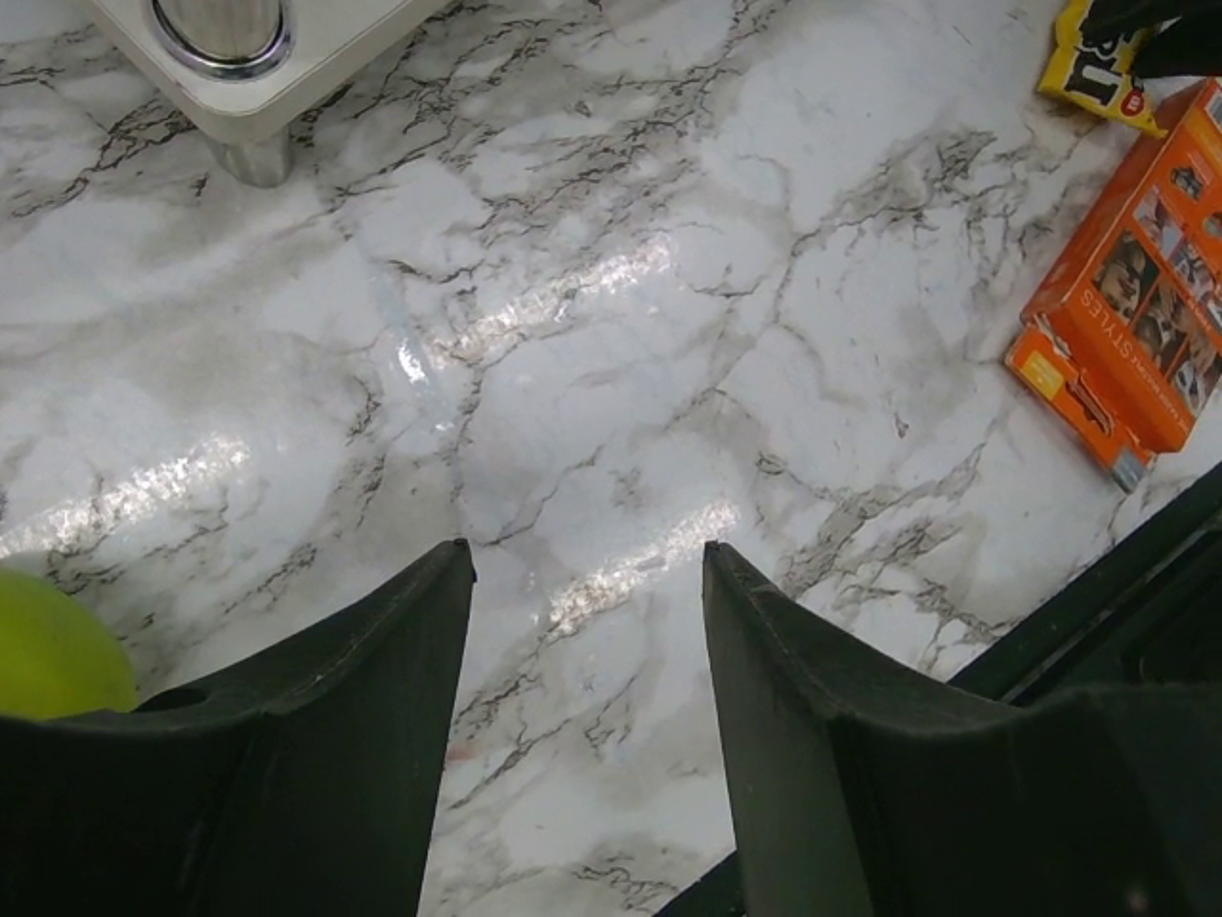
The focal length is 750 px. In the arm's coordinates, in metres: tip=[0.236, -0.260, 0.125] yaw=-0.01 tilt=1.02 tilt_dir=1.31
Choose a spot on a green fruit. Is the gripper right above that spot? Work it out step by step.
Green fruit: at (65, 667)
Going straight down, the gripper lands at: (475, 555)
Gap right in the picture ≈ -0.104 m
Gap up in the picture ≈ -0.024 m
Picture right, in the arm's axes = (cos(yaw), sin(yaw)) = (cos(-0.01), sin(-0.01)) = (1.000, -0.010)
Picture up, in the arm's axes = (-sin(yaw), cos(yaw)) = (0.010, 1.000)
Move = gap right × picture right + gap up × picture up = -0.104 × (1.000, -0.010) + (-0.024) × (0.010, 1.000) = (-0.104, -0.023) m
New position = tip + move = (0.236, -0.260) + (-0.104, -0.023) = (0.132, -0.283) m
Distance to move = √((-0.104)² + (-0.023)²) = 0.107 m
Lined up (within 0.02 m)? 0.107 ≥ 0.02, so no
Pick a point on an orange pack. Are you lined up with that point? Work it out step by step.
Orange pack: at (1117, 344)
Going straight down, the gripper lands at: (475, 555)
Gap right in the picture ≈ 0.286 m
Gap up in the picture ≈ 0.094 m
Picture right, in the arm's axes = (cos(yaw), sin(yaw)) = (cos(-0.01), sin(-0.01)) = (1.000, -0.010)
Picture up, in the arm's axes = (-sin(yaw), cos(yaw)) = (0.010, 1.000)
Move = gap right × picture right + gap up × picture up = 0.286 × (1.000, -0.010) + 0.094 × (0.010, 1.000) = (0.287, 0.091) m
New position = tip + move = (0.236, -0.260) + (0.287, 0.091) = (0.523, -0.169) m
Distance to move = √(0.287² + 0.091²) = 0.301 m
Lined up (within 0.02 m)? 0.301 ≥ 0.02, so no
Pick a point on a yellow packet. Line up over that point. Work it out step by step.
Yellow packet: at (1089, 75)
Going straight down, the gripper lands at: (475, 555)
Gap right in the picture ≈ 0.286 m
Gap up in the picture ≈ 0.227 m
Picture right, in the arm's axes = (cos(yaw), sin(yaw)) = (cos(-0.01), sin(-0.01)) = (1.000, -0.010)
Picture up, in the arm's axes = (-sin(yaw), cos(yaw)) = (0.010, 1.000)
Move = gap right × picture right + gap up × picture up = 0.286 × (1.000, -0.010) + 0.227 × (0.010, 1.000) = (0.288, 0.224) m
New position = tip + move = (0.236, -0.260) + (0.288, 0.224) = (0.524, -0.036) m
Distance to move = √(0.288² + 0.224²) = 0.365 m
Lined up already (within 0.02 m)? 0.365 ≥ 0.02, so no
